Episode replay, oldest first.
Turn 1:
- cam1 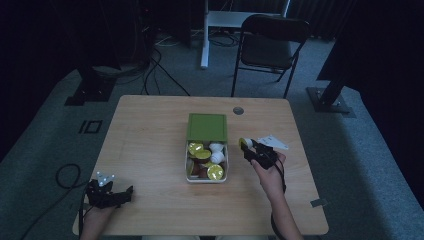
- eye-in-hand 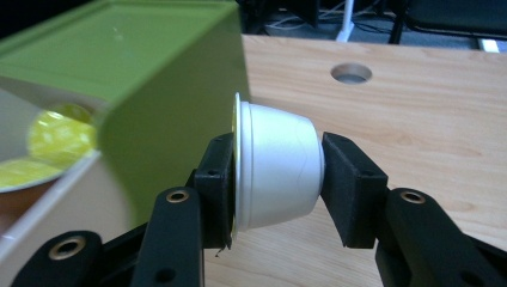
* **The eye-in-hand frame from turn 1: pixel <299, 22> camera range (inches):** 72
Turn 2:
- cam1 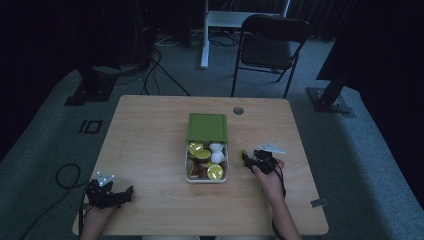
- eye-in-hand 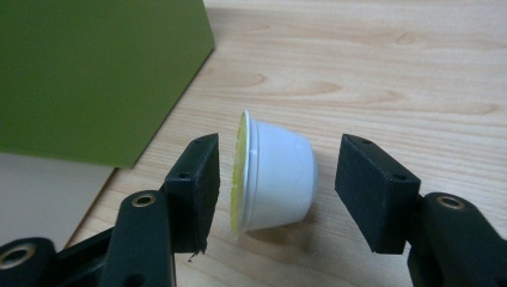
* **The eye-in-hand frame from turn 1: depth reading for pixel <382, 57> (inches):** 14
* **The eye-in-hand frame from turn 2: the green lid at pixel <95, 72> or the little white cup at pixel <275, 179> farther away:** green lid
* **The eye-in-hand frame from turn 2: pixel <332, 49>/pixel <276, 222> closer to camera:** pixel <276, 222>
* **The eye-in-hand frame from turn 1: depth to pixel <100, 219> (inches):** 5
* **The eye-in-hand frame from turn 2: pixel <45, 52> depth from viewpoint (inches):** 4
